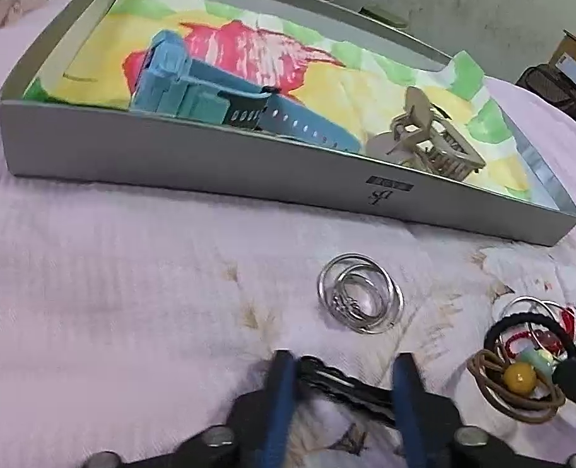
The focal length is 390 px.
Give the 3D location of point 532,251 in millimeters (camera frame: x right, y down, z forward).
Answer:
(158, 9, 216)

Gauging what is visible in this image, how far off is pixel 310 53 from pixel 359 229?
0.193 meters

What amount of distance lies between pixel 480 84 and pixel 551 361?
302 millimetres

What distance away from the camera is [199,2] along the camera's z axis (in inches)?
11.41

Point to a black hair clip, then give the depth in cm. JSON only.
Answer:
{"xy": [344, 384], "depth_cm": 10.2}

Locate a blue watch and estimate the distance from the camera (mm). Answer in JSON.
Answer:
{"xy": [199, 91], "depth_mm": 137}

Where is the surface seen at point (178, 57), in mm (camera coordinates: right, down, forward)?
(-45, -70, 139)

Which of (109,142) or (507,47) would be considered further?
(507,47)

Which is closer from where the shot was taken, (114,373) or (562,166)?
(114,373)

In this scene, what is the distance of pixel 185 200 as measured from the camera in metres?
0.143

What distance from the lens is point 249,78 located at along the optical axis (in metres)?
0.231

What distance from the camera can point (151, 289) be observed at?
0.363 feet

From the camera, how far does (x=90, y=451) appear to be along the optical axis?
7.1 cm

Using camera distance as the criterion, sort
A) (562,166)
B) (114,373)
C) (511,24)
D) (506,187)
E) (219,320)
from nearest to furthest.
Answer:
(114,373) < (219,320) < (506,187) < (562,166) < (511,24)

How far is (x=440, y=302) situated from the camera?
155mm

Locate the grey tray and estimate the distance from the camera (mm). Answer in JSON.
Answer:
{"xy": [286, 166], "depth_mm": 150}

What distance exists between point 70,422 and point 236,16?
1.066ft

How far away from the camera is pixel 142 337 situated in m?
0.098

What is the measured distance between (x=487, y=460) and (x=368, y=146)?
183 millimetres

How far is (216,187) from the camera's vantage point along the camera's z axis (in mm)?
151
